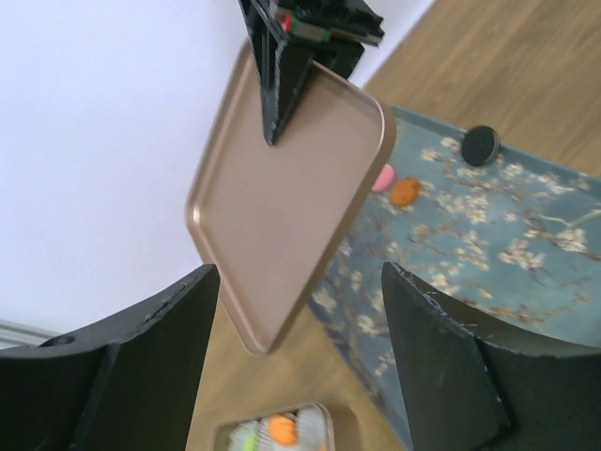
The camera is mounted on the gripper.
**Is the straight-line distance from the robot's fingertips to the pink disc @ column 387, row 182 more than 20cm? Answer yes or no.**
Yes.

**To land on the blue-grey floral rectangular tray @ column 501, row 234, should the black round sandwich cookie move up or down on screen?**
Down.

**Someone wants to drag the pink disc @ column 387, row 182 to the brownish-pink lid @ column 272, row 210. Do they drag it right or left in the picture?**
Left.

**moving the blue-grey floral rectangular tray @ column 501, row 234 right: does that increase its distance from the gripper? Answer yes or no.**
Yes.

